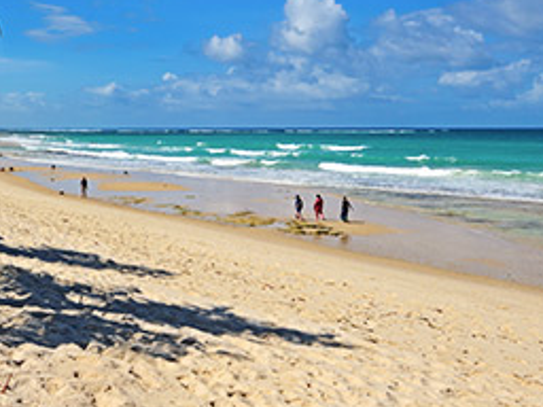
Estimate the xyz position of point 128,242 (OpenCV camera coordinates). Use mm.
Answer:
(-3333, 913, 14205)

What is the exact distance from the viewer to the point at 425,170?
49.5 meters

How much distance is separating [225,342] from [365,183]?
33111 millimetres

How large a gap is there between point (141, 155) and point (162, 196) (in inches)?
1448

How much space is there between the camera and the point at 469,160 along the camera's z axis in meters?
63.9

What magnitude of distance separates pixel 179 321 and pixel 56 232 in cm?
765

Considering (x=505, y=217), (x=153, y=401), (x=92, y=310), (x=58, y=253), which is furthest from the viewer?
(x=505, y=217)

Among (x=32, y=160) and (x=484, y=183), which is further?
(x=32, y=160)

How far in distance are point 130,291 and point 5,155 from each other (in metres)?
56.6

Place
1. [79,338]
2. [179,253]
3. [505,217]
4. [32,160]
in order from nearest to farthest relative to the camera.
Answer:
[79,338] → [179,253] → [505,217] → [32,160]

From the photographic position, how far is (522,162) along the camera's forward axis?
61.3 metres

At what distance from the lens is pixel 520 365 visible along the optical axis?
836cm

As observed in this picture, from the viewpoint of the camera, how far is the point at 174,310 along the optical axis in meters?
8.25

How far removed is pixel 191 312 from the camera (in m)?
8.26

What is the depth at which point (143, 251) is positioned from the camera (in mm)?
13236

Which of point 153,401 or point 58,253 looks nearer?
point 153,401

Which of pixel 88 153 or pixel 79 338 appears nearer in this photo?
pixel 79 338

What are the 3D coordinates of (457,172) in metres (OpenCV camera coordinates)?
(12.64, -2.44, 47.94)

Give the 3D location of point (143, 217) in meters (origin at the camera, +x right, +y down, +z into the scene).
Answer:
(-4.57, 0.50, 21.72)

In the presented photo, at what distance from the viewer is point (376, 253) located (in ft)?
61.2

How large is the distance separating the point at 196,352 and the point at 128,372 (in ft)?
3.41

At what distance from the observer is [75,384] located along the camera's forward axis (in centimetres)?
517

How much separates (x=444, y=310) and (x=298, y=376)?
17.1ft
